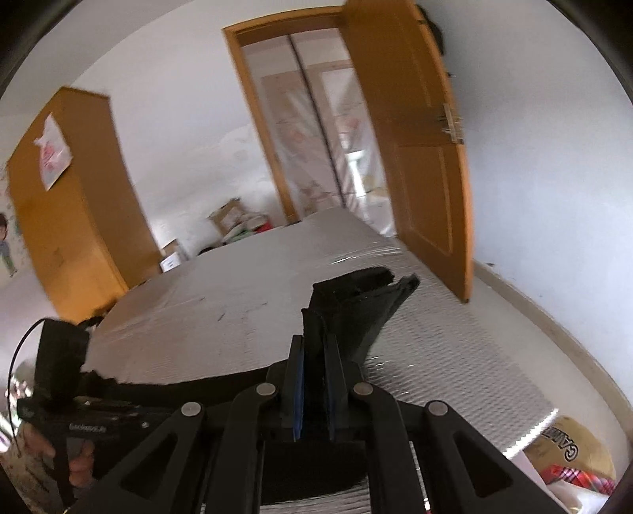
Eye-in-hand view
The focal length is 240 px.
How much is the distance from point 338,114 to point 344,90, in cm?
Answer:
23.0 centimetres
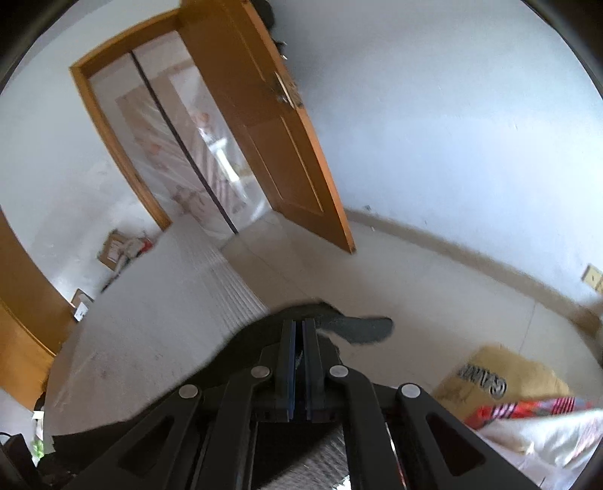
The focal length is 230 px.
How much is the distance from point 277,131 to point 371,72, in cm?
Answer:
58.2 centimetres
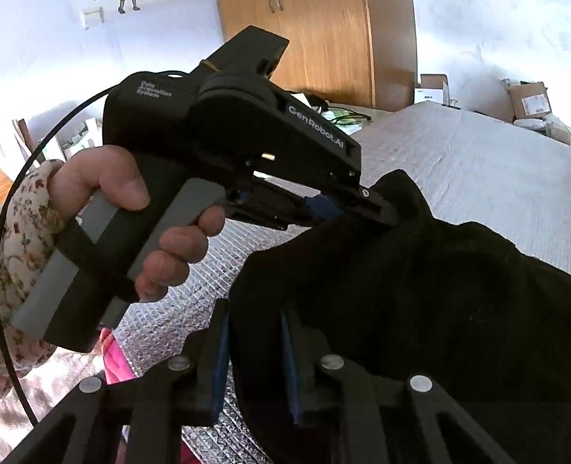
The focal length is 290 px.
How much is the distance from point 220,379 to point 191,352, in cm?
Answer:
1.3 centimetres
